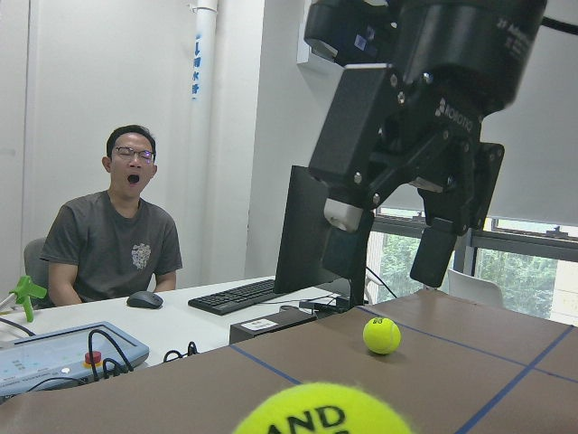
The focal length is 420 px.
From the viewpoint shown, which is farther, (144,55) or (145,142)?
(144,55)

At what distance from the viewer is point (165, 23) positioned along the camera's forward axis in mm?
2409

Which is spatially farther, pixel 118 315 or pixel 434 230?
pixel 118 315

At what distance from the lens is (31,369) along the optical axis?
0.76 m

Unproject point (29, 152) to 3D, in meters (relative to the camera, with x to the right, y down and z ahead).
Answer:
(-1.259, -0.322, 2.028)

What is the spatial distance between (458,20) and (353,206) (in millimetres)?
118

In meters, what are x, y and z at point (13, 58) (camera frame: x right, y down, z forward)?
(-1.287, -0.751, 1.950)

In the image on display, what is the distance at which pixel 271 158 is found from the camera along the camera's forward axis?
240.0 cm

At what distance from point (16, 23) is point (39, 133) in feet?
1.67

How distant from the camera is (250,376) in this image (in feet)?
2.15

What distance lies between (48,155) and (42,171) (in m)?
0.09

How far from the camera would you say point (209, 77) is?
2.42 m

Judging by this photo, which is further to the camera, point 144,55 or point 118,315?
point 144,55

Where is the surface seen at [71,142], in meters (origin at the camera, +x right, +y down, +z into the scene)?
(-1.116, -0.392, 2.153)

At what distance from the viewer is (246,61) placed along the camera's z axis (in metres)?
2.31

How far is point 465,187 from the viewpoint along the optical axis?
0.28 meters

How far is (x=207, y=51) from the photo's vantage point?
2.40 m

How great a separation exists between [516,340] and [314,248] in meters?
0.51

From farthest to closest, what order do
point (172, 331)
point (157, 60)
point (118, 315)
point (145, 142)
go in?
point (157, 60)
point (145, 142)
point (118, 315)
point (172, 331)

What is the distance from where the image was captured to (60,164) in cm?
212.9

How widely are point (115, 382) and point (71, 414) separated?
0.304 feet

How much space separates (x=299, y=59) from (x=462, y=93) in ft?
7.78

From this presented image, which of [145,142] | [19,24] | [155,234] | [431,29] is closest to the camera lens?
[431,29]
